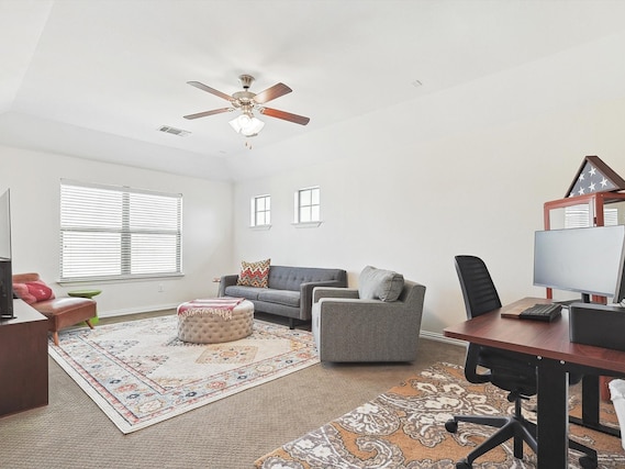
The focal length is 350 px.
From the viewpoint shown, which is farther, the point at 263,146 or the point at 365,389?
the point at 263,146

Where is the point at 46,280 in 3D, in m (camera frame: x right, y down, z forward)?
(-3.83, 0.66, 5.06)

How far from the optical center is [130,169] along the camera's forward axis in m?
5.86

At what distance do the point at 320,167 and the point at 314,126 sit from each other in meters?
0.90

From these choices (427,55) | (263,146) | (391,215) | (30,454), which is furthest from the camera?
(263,146)

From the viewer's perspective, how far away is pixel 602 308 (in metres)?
1.29

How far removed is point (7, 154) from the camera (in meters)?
4.74

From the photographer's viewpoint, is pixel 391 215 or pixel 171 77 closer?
pixel 171 77

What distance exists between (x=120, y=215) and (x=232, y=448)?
4.95 meters

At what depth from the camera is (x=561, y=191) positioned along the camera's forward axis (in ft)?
11.1

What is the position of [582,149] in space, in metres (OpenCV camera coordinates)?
(2.57, -0.81, 3.28)

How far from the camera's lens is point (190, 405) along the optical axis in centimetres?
251

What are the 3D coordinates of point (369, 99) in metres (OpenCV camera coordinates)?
(0.64, -1.51, 3.88)

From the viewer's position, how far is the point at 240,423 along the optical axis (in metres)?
2.27

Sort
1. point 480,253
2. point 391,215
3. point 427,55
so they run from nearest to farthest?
point 427,55, point 480,253, point 391,215

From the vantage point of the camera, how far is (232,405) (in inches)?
98.9

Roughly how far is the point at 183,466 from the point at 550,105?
421 centimetres

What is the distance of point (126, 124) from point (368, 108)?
128 inches

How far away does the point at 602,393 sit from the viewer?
8.40ft

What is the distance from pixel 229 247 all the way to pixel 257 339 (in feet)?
11.1

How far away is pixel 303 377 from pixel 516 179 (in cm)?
297

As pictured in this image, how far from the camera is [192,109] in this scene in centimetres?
422

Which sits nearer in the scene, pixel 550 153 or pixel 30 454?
pixel 30 454
